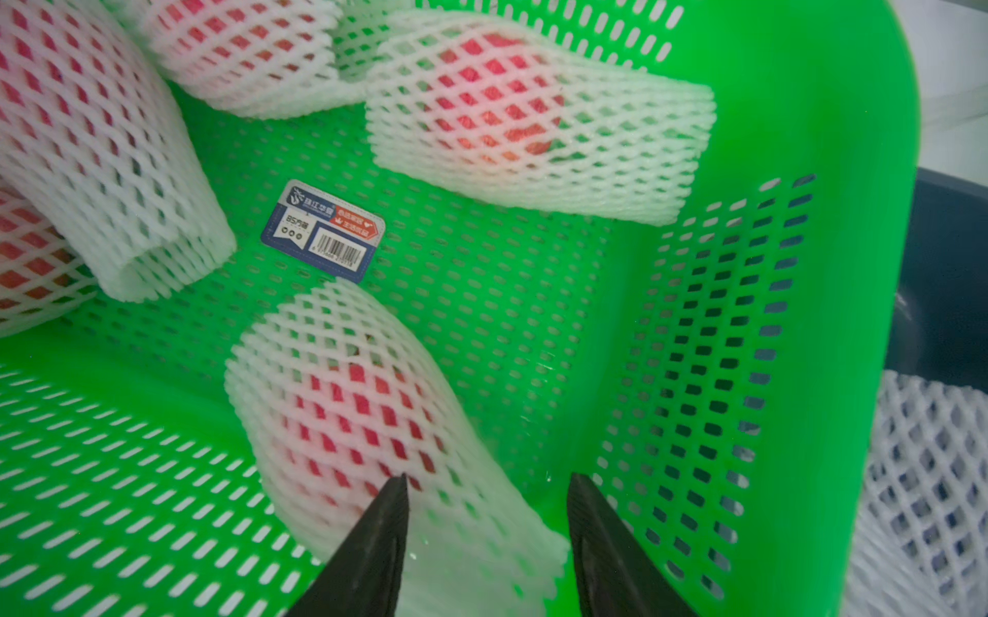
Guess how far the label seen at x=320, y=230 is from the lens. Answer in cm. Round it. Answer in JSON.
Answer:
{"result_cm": 17}
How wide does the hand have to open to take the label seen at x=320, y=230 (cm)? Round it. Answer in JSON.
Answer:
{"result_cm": 3}
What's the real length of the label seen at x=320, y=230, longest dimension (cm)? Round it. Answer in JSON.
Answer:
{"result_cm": 5}
